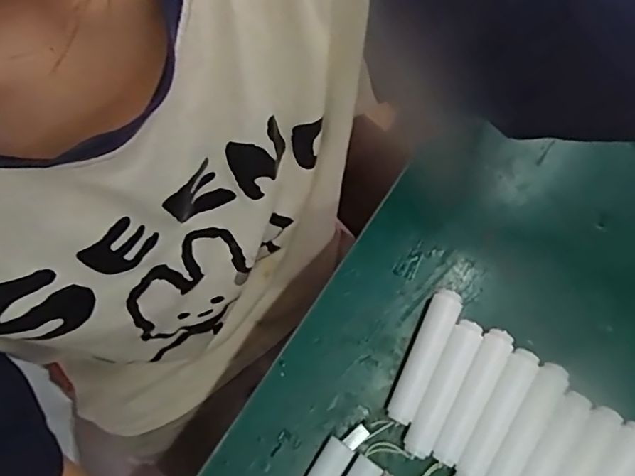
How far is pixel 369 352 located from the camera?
34.2 centimetres

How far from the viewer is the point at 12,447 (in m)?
0.26

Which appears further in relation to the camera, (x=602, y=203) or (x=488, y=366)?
(x=602, y=203)

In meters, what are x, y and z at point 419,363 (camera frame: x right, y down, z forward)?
(0.065, 0.080, 0.330)

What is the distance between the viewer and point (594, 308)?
1.176ft

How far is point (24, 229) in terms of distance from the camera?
0.694 ft

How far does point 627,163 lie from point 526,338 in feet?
0.54

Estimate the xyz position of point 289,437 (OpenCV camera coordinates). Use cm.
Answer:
(-1.8, 12.5, 32.2)

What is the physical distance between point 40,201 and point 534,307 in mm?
306

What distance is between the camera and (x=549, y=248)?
14.68 inches

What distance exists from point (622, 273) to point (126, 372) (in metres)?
0.45

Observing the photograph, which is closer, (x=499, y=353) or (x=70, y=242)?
(x=70, y=242)

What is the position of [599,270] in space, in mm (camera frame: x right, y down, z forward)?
(202, 23, 370)

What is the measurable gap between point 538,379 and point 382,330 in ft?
0.33

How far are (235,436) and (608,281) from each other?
0.913 ft

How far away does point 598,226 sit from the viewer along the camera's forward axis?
380 millimetres

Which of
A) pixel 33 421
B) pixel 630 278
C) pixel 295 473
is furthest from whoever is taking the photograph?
pixel 630 278

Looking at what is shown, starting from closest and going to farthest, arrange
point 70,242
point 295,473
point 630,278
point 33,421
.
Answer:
point 70,242 < point 33,421 < point 295,473 < point 630,278

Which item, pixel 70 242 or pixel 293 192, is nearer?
pixel 70 242

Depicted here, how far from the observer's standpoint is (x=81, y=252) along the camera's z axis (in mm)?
240

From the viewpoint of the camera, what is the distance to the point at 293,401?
13.03 inches

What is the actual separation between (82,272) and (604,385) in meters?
0.32

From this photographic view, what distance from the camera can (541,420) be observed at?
0.32m
